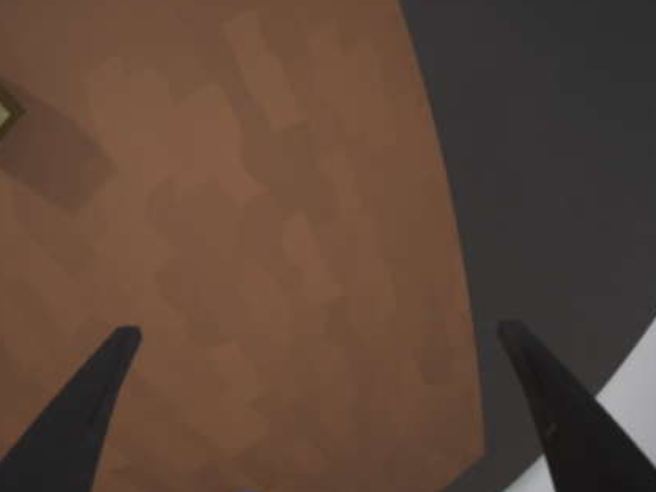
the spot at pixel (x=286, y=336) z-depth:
14.8 inches
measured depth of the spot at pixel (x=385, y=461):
21.6 inches
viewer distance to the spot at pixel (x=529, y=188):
67.6 inches
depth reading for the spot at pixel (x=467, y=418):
24.5 inches
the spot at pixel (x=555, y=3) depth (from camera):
55.8 inches
